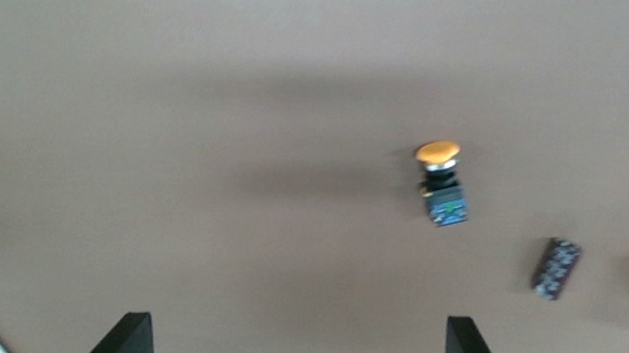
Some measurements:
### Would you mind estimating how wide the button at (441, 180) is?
3.7 cm

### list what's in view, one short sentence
Two dark gripper fingertips, a part with a yellow-orange round top and a blue patterned base, and a small dark patterned block on a plain pale surface.

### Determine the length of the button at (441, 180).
8.6 cm

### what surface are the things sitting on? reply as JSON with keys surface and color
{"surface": "plain flat surface", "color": "light grey-beige"}

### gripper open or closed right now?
open, fingers apart

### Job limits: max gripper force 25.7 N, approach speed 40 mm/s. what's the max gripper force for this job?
25.7 N

